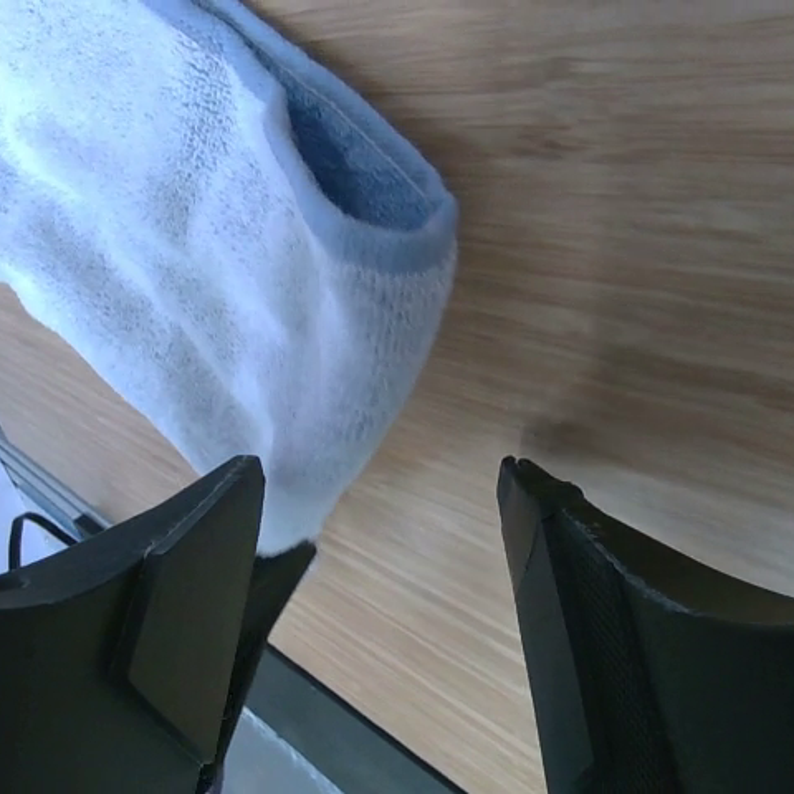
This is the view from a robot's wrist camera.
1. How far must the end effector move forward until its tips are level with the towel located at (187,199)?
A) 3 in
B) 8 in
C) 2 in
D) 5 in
A
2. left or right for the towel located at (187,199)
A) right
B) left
B
